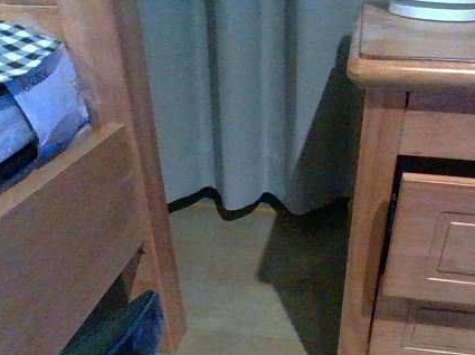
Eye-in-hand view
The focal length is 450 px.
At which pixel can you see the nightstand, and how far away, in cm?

(371, 222), 44.3 centimetres

